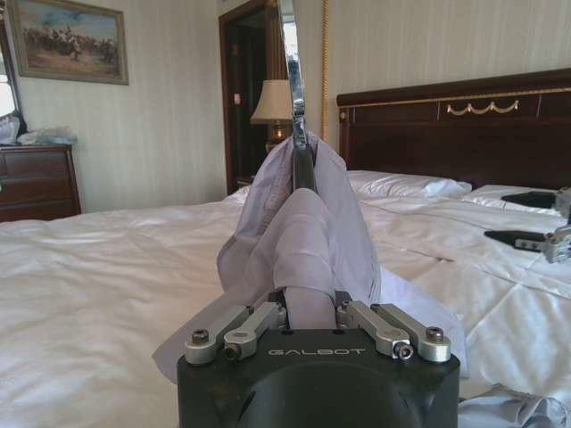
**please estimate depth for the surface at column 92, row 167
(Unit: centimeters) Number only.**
317.6

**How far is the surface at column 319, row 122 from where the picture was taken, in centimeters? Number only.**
274.8

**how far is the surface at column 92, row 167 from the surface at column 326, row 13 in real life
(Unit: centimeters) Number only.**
238.9

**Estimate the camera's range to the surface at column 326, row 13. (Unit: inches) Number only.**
99.4

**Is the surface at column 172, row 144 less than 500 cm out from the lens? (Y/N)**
Y.

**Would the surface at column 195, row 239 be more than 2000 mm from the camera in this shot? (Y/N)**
N.

